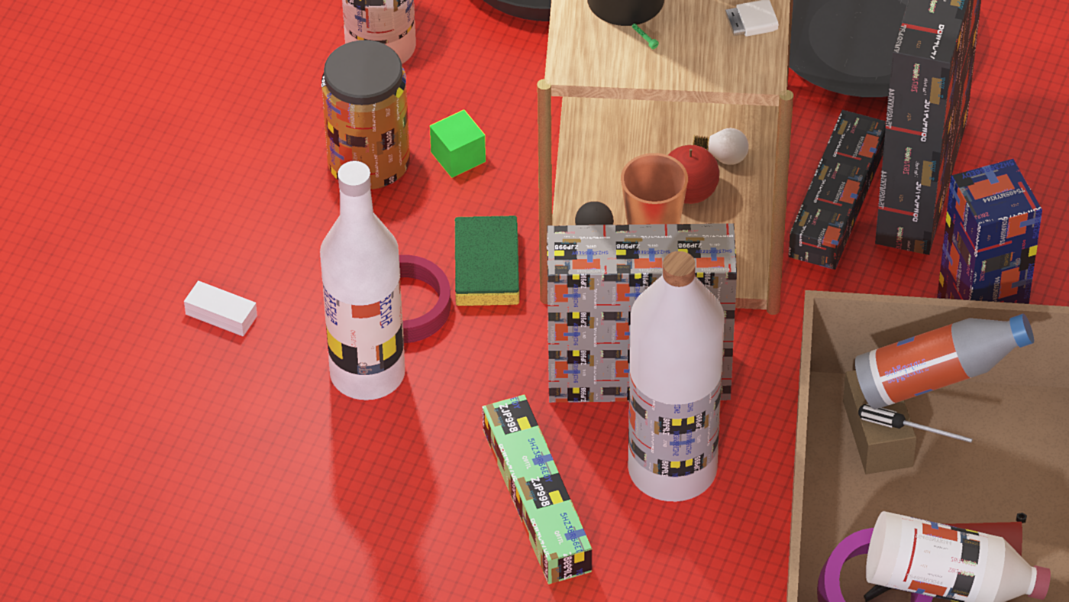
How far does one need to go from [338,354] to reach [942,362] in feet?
1.955

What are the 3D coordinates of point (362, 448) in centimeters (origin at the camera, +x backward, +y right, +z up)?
(-383.5, -17.0, -14.5)

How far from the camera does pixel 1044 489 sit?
149.31 inches

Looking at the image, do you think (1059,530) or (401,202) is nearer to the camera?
(1059,530)

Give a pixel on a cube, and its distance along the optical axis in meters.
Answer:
(457, 144), 4.031 meters

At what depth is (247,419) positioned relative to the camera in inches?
151.92

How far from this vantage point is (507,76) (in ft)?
13.608

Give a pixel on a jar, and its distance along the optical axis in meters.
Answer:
(366, 111), 3.947 meters

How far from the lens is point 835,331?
12.582 feet

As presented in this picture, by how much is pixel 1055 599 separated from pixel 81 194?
3.616ft

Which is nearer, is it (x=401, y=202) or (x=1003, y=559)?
(x=1003, y=559)

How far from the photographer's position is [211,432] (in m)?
3.850

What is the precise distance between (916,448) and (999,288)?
17.9 centimetres

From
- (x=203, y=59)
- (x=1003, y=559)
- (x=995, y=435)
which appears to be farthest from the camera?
(x=203, y=59)

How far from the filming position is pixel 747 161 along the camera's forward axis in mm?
4047

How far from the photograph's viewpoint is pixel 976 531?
3680mm

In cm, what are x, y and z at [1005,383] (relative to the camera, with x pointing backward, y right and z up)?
(-387.4, 47.0, -8.2)

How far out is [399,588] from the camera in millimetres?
3728

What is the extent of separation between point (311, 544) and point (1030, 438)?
0.717 m
